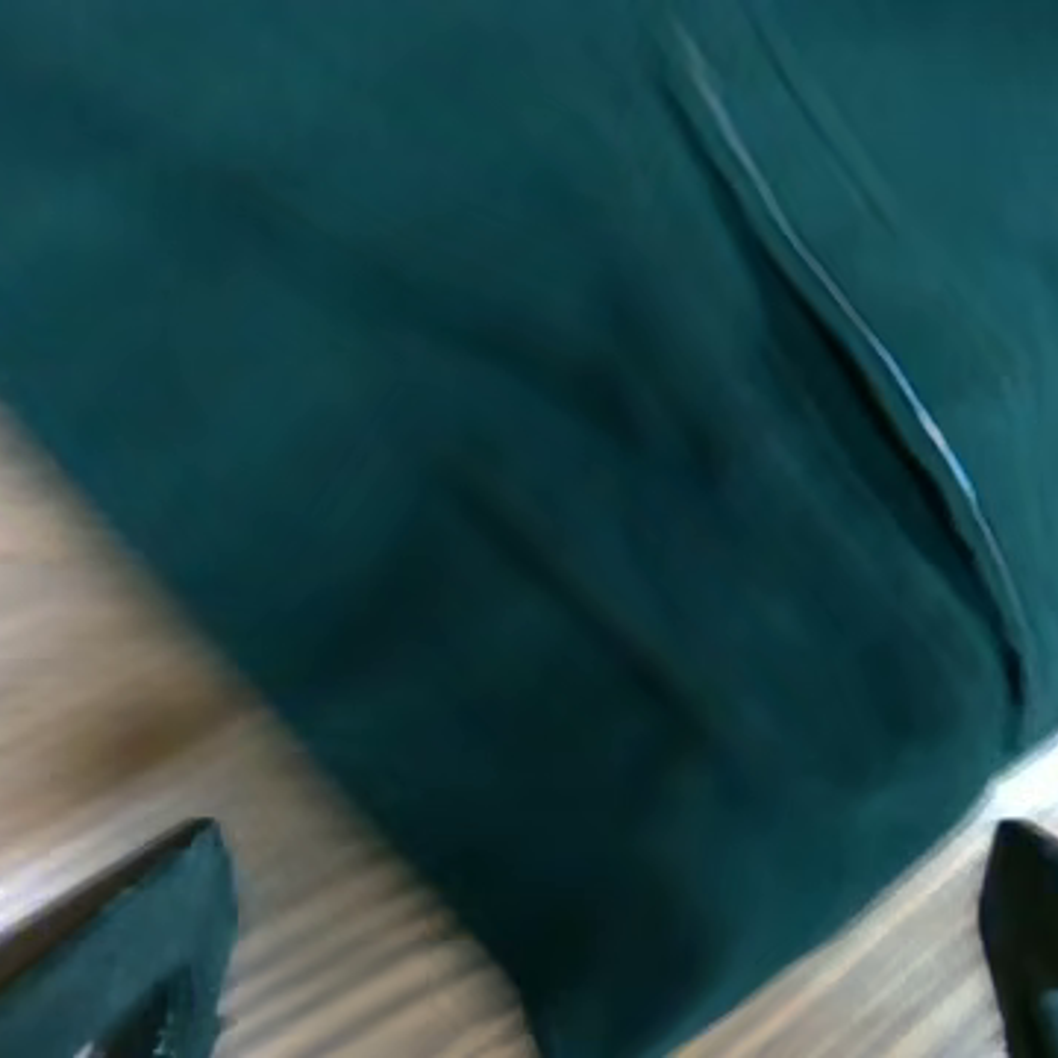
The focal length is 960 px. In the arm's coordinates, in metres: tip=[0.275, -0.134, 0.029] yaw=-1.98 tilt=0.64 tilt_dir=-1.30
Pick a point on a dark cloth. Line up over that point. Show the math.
Dark cloth: at (368, 339)
Where the gripper would land: (440, 742)
Error right in the picture ≈ -0.009 m
Error up in the picture ≈ 0.057 m
Picture right, in the arm's axes = (cos(yaw), sin(yaw)) = (cos(-1.98), sin(-1.98)) = (-0.398, -0.917)
Picture up, in the arm's axes = (-sin(yaw), cos(yaw)) = (0.917, -0.398)
Move = error right × picture right + error up × picture up = -0.009 × (-0.398, -0.917) + 0.057 × (0.917, -0.398) = (0.056, -0.014) m
Goal = tip + move = (0.275, -0.134) + (0.056, -0.014) = (0.331, -0.148) m
Length of the move = √(0.056² + (-0.014)²) = 0.058 m
Lined up to begin with (within 0.02 m)? 0.058 ≥ 0.02, so no
